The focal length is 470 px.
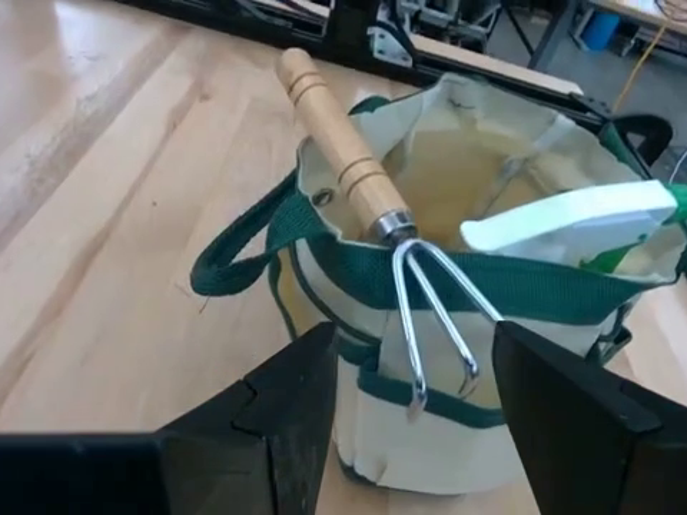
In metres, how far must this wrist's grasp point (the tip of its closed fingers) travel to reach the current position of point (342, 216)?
0.06

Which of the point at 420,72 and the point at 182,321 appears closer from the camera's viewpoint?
the point at 182,321

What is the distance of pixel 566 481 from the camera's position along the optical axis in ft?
0.24

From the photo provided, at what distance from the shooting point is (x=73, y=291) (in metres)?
0.27

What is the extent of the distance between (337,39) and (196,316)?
0.40 m

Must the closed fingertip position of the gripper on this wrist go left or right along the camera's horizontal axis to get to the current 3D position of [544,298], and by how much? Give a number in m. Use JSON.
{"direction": "right", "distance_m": 0.043}

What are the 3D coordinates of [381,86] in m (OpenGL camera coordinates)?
(0.045, 0.199, -0.541)

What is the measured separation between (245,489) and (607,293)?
122mm

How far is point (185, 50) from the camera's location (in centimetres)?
49.0

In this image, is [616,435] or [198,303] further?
[198,303]

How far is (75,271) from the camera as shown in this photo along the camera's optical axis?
0.908 feet

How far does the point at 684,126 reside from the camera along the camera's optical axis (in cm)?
300.5

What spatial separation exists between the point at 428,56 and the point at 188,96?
0.32 m

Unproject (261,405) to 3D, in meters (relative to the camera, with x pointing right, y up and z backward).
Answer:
(-0.012, -0.021, -0.066)

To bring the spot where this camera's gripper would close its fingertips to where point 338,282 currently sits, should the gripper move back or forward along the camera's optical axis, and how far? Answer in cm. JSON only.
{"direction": "forward", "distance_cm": 3.2}

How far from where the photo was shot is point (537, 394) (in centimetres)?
8.1

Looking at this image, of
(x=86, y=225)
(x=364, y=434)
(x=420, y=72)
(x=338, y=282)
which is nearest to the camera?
(x=338, y=282)

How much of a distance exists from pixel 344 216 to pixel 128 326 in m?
0.17

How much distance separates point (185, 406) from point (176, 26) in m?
0.45

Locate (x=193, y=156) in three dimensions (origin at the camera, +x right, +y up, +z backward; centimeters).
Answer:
(-11.8, 8.0, -37.5)

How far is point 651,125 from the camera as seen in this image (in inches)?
22.74

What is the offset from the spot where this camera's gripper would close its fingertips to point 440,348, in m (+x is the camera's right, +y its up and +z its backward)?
(0.014, -0.009, -0.037)

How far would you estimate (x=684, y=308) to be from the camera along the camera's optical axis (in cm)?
39.1

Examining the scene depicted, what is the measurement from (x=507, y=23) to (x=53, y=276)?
379.7 centimetres

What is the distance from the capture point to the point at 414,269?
0.423ft

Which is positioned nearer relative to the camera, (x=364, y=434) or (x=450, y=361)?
(x=450, y=361)

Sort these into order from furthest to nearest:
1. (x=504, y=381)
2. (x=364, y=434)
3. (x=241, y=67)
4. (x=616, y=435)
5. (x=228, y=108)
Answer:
(x=241, y=67)
(x=228, y=108)
(x=364, y=434)
(x=504, y=381)
(x=616, y=435)
